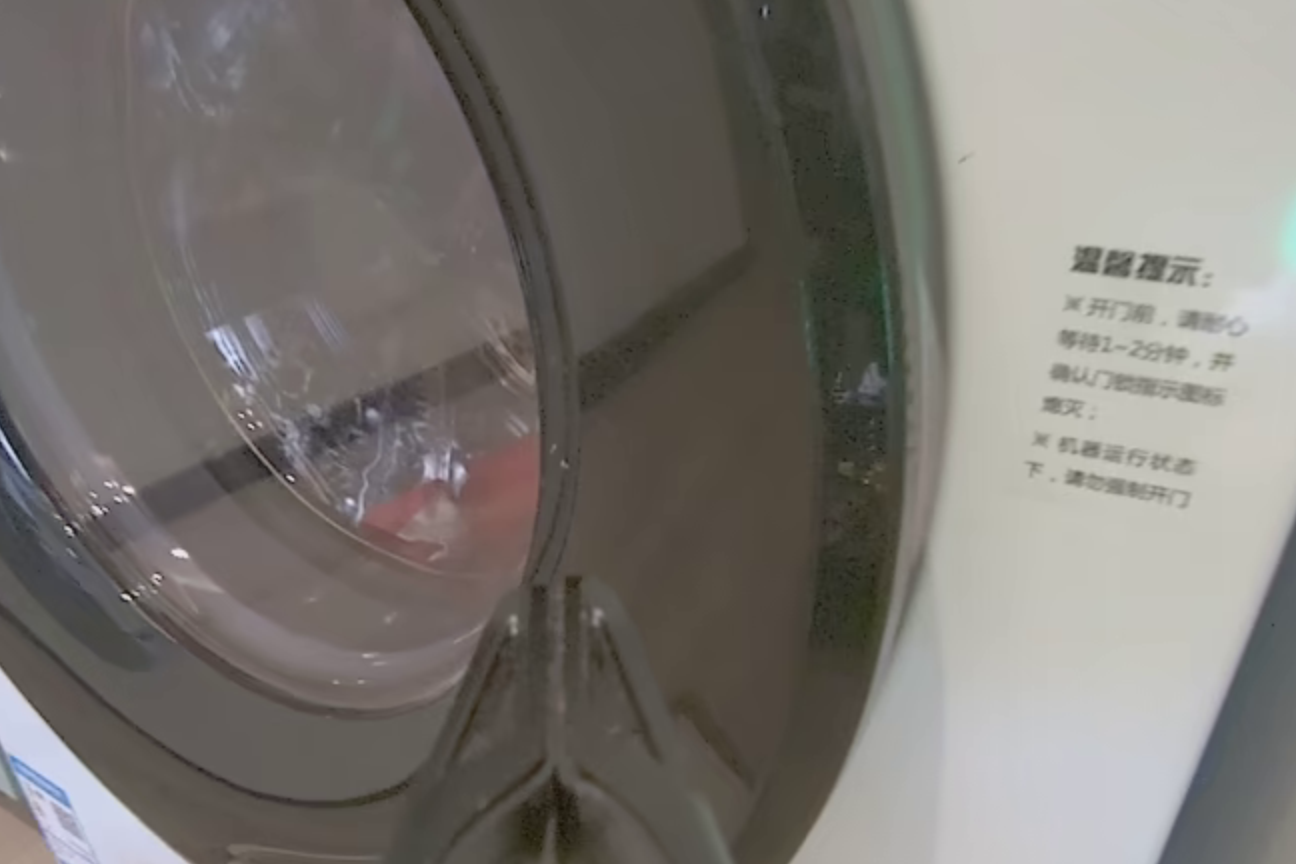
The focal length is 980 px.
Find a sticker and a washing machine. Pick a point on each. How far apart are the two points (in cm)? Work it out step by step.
Sticker: pixel (1123, 419), depth ≈ 18.3 cm
Washing machine: pixel (661, 159), depth ≈ 15.9 cm
Difference across the image ≈ 9.9 cm
Depth difference = 18.3 - 15.9 = 2.4 cm
Total distance = √(difference across the image² + depth difference²) = √(9.9² + 2.4²) = 10.2 cm
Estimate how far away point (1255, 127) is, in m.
0.153
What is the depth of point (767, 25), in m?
0.144
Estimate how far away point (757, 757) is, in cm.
20.4
